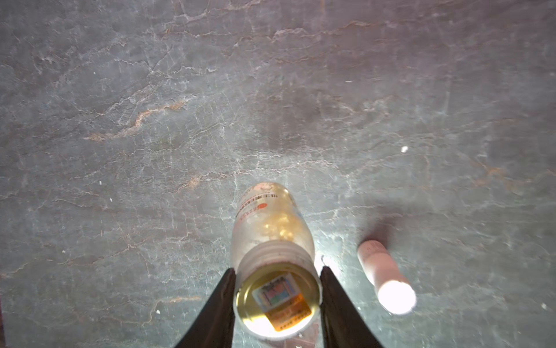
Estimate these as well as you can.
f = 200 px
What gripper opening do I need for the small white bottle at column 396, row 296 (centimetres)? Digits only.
2.9
